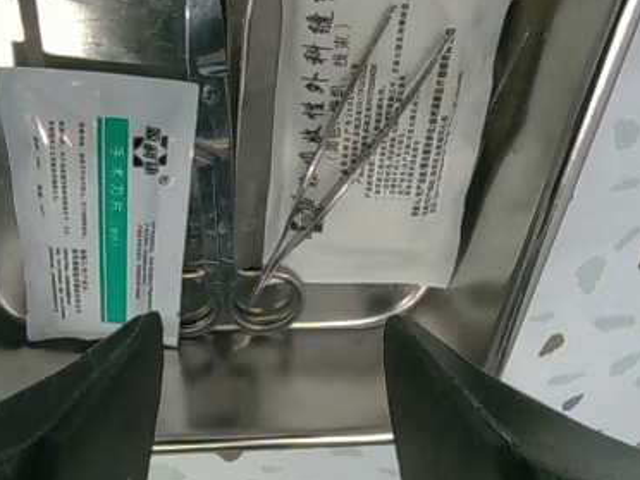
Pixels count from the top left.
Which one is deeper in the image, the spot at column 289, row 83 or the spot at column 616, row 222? The spot at column 616, row 222
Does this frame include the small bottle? No
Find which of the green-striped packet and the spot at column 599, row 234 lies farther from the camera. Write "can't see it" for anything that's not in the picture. The spot at column 599, row 234
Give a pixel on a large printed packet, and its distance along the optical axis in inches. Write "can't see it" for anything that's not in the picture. column 403, row 52, 7 inches
